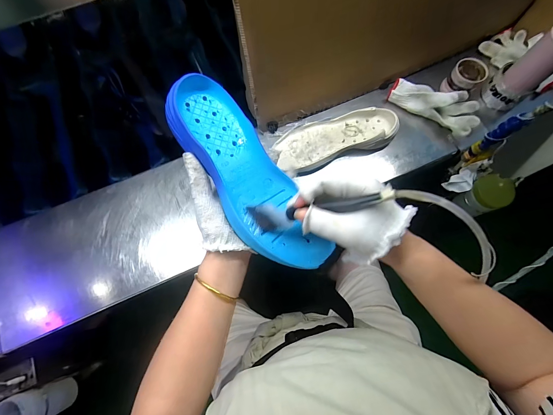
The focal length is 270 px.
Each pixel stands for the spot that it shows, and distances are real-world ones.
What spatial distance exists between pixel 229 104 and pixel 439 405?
0.36m

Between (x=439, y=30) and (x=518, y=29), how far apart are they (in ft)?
0.81

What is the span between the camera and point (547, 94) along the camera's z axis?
25.69 inches

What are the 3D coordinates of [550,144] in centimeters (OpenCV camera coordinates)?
(79.6, -18.5, 78.6)

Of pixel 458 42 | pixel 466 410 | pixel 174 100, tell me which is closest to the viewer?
pixel 466 410

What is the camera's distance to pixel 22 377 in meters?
0.52

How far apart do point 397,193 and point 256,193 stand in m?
0.17

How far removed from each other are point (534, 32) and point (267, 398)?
37.02 inches

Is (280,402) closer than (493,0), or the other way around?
(280,402)

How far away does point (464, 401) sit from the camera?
0.655 ft

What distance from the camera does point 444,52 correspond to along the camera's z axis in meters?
0.64

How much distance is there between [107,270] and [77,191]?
0.22 m

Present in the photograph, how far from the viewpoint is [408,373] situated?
225 mm

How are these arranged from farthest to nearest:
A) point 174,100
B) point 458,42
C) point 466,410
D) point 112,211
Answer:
point 458,42
point 112,211
point 174,100
point 466,410

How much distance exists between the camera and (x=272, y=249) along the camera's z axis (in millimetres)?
322

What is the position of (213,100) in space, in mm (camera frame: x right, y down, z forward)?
(-81, -138, 348)

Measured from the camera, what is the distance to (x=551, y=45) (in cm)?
48.6

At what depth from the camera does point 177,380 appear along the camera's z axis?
277mm

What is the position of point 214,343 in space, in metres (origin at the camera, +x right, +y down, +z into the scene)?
(-0.071, 0.155, 0.309)

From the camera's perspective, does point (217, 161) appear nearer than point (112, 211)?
Yes

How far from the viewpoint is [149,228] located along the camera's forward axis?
1.800 feet

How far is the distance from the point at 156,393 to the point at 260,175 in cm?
26.2

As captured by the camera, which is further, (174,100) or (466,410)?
(174,100)
